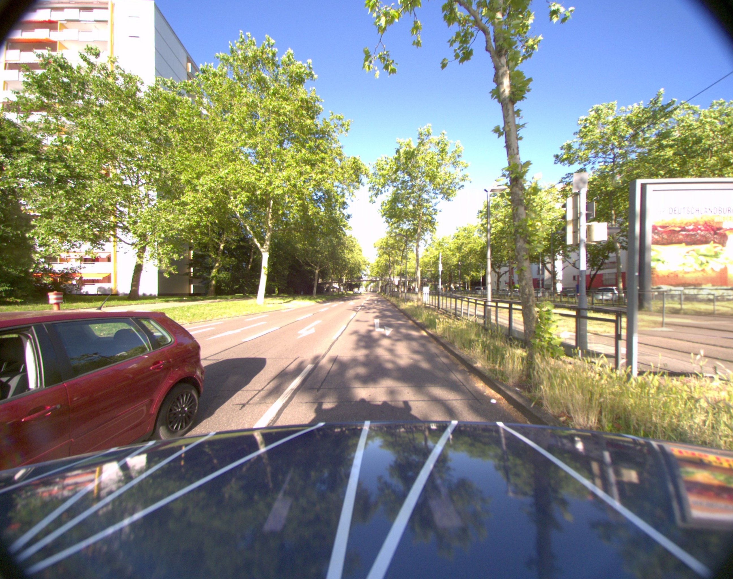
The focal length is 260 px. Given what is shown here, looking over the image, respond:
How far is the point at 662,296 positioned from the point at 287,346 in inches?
317

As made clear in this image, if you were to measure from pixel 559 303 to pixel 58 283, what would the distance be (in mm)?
35514

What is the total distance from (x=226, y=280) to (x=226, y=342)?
29988mm

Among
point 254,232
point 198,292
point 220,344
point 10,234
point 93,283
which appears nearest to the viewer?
point 220,344

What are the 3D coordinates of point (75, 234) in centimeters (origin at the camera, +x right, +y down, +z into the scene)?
(-1527, -302, 1345)

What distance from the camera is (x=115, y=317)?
487 inches

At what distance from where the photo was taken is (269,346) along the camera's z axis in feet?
26.9

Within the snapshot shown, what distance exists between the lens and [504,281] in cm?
7456

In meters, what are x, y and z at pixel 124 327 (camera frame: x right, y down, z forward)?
(-2.58, 0.38, 2.73)

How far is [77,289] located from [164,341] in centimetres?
2445

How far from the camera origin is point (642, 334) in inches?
126

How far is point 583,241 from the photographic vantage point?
215 inches

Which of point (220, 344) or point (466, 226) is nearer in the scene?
point (220, 344)

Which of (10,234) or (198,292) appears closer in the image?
(10,234)

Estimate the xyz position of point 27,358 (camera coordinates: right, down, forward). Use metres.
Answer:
(-2.39, 0.46, 1.80)

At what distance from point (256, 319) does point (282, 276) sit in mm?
37973

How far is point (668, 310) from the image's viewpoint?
319cm

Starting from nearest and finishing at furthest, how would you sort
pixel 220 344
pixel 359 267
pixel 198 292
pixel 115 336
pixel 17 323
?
pixel 115 336
pixel 220 344
pixel 17 323
pixel 198 292
pixel 359 267

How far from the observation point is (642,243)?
320cm

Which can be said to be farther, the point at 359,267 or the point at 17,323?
the point at 359,267

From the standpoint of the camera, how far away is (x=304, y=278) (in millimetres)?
57156

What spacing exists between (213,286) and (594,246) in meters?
35.4

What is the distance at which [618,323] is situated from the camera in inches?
137
